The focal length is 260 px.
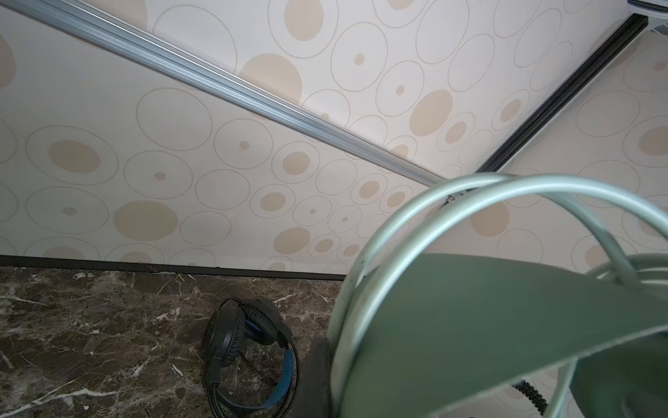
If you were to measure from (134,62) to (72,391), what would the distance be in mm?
450

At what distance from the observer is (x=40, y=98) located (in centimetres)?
34.1

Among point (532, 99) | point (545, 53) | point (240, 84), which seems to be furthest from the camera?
point (532, 99)

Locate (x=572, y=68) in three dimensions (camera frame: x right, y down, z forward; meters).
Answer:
(0.579, -0.320, 0.626)

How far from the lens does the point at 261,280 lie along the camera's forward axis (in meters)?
0.70

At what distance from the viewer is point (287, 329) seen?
57.1 cm

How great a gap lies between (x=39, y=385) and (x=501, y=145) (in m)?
1.05

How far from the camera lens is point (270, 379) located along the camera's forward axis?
553 millimetres

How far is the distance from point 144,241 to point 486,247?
86.6 cm

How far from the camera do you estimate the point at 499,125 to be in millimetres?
678

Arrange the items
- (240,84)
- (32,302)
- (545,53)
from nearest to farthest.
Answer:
(240,84) < (32,302) < (545,53)

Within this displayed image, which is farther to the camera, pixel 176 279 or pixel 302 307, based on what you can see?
pixel 302 307

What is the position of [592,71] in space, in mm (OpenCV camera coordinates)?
(616, -307, 614)

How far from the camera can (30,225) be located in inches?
17.57

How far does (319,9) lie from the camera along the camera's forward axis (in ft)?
1.23

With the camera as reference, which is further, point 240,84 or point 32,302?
point 32,302

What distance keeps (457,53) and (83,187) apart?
0.70 meters

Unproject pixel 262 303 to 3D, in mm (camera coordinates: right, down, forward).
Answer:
(-148, 182, 547)

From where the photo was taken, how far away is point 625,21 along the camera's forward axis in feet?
1.89

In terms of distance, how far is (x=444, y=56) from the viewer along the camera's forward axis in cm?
49.0

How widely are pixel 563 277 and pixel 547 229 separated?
0.75 metres

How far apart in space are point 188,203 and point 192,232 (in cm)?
8.1

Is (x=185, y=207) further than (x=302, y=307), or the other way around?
(x=302, y=307)
